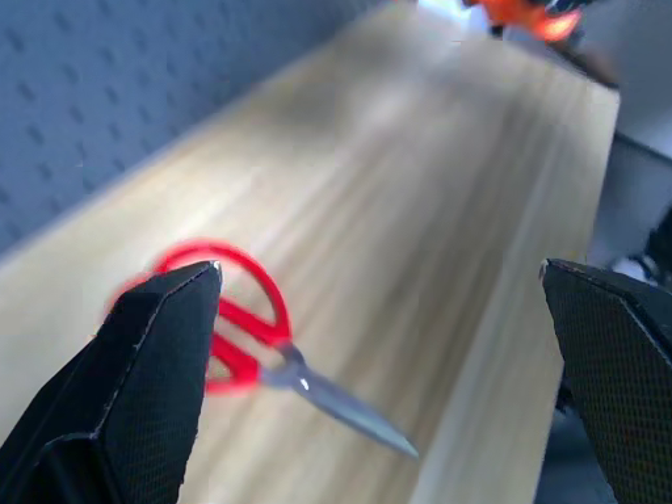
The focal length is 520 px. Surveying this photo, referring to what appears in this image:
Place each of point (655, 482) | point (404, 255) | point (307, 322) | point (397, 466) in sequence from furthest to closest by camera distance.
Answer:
point (404, 255) > point (307, 322) > point (397, 466) > point (655, 482)

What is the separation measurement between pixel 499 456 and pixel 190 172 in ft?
0.810

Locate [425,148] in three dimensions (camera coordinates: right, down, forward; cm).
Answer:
(7.2, -8.3, 41.5)

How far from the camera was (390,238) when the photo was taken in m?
0.341

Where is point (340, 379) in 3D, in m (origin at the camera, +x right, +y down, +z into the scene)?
(0.002, 0.066, 0.269)

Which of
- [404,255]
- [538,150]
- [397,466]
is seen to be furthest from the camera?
[538,150]

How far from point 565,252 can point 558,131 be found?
16.7cm

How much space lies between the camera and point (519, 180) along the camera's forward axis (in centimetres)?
41.6

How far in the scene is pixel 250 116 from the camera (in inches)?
15.37

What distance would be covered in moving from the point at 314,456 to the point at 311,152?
8.51 inches

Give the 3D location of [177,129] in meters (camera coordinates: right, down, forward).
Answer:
(-0.107, -0.083, 0.346)

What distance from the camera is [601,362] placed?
8.3 centimetres

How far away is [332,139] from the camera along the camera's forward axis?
0.395 meters

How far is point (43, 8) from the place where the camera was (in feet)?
0.699

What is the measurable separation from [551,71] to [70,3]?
0.511m

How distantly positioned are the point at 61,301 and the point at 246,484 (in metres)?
0.129

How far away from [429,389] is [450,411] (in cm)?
1.5

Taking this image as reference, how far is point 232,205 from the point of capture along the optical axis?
0.328 meters

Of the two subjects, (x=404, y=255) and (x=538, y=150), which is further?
(x=538, y=150)

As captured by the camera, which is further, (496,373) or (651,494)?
(496,373)

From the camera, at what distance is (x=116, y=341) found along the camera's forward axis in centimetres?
7.1

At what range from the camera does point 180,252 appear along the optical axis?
292 millimetres

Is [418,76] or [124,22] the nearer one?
[124,22]
